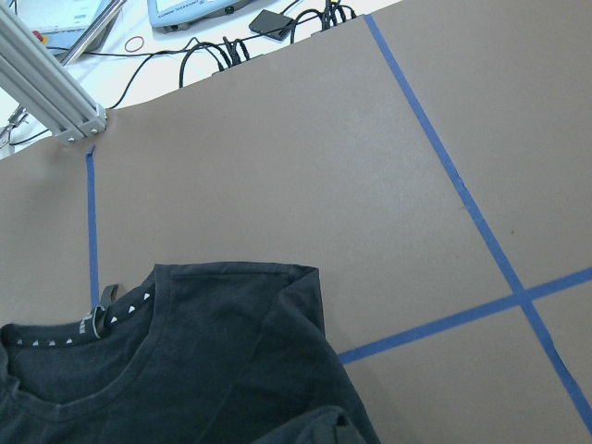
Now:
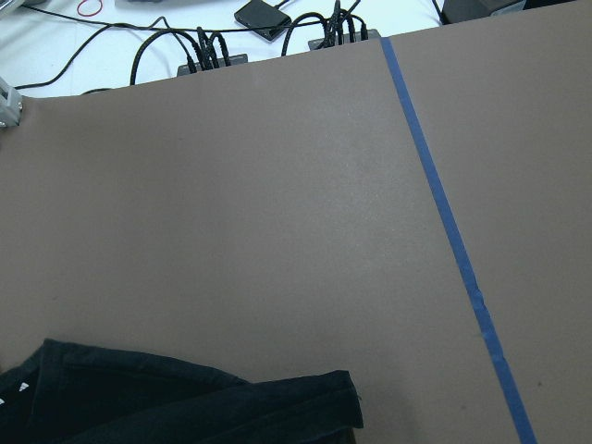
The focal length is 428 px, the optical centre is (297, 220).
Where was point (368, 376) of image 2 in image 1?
[385, 248]
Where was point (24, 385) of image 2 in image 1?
[146, 295]
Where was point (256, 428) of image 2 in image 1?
[309, 291]
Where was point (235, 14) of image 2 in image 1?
[249, 26]
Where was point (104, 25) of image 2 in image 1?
[149, 55]
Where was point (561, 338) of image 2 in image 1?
[526, 198]
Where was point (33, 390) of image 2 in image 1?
[153, 297]
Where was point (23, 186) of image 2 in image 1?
[118, 171]
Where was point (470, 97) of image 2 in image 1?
[439, 44]
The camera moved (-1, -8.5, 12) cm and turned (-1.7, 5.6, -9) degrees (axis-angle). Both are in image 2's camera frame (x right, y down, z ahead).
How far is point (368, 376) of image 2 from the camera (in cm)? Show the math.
Same point in image 1: (385, 248)
Lens distortion: small
With the camera's turn undone = (385, 248) rotated by (1.7, -5.6, 9) degrees = (338, 245)
Shift in y = 245 − 376 = -131 px
Pixels from centre = 245 − 220 = 25 px
Depth = (focal length × move down − pixels from centre × move ahead) ÷ shift = (428 × (-8.5) − 25 × 12) ÷ (-131) = (-3638 − 300) ÷ (-131) = -3938 ÷ (-131) = 30.1 cm
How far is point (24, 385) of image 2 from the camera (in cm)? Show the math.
Same point in image 1: (146, 295)
Lens distortion: small
With the camera's turn undone = (146, 295) rotated by (1.7, -5.6, 9) degrees = (89, 256)
Shift in y = 256 − 385 = -129 px
Pixels from centre = 256 − 220 = 36 px
Depth = (focal length × move down − pixels from centre × move ahead) ÷ shift = (428 × (-8.5) − 36 × 12) ÷ (-129) = (-3638 − 432) ÷ (-129) = -4070 ÷ (-129) = 31.6 cm
